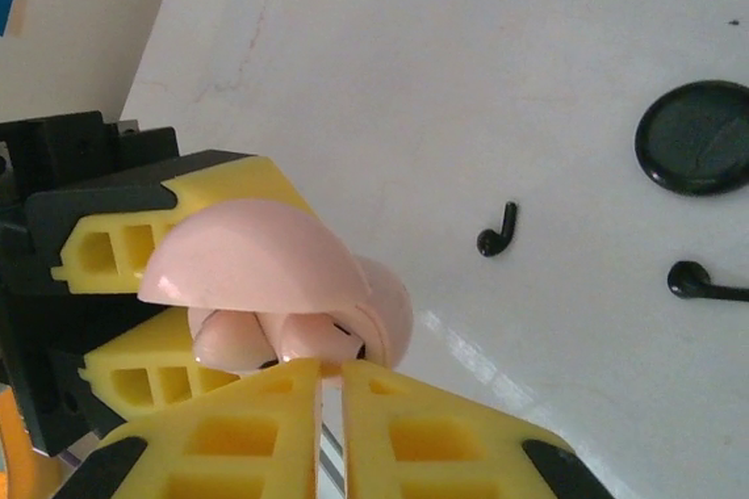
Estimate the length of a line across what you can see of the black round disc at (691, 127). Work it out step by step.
Real size ≈ 4.8 cm
Edge pixels: (691, 83), (691, 195)
Apparent size = 195 - 83 = 112 px
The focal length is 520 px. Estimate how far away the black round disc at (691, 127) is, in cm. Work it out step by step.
Depth = focal length · real size / apparent size = 520 · 4.8 / 112 = 22.3 cm
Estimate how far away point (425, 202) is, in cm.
32.1
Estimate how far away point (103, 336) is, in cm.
14.0
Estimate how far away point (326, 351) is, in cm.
9.2
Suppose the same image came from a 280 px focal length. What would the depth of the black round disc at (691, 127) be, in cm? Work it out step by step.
Depth = focal length · real size / apparent size = 280 · 4.8 / 112 = 12.0 cm
